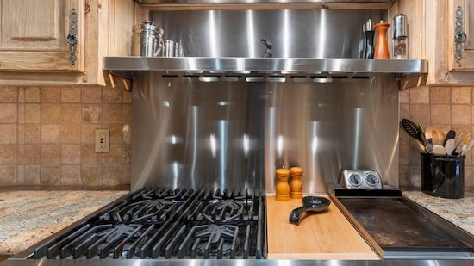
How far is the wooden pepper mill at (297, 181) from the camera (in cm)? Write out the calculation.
Edges: (296, 166), (296, 199)
Physical size ≈ 14.0 cm
Apparent size = 199 - 166 = 33 px
Focal length ≈ 270 px
Distance = focal length * physical size / apparent size = 270 * 14.0 / 33 = 114.5 cm
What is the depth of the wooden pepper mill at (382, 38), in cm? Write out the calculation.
Edges: (381, 21), (381, 59)
Physical size ≈ 16.1 cm
Apparent size = 59 - 21 = 38 px
Distance = focal length * physical size / apparent size = 270 * 16.1 / 38 = 114.4 cm
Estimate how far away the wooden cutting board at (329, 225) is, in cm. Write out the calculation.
Edges: (266, 256), (379, 257)
Physical size ≈ 32.8 cm
Apparent size = sqrt((379 - 266)^2 + (257 - 256)^2) = 113 px
Distance = focal length * physical size / apparent size = 270 * 32.8 / 113 = 78.4 cm
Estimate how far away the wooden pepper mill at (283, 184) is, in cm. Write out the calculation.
Edges: (282, 167), (282, 201)
Physical size ≈ 14.3 cm
Apparent size = 201 - 167 = 34 px
Distance = focal length * physical size / apparent size = 270 * 14.3 / 34 = 113.6 cm
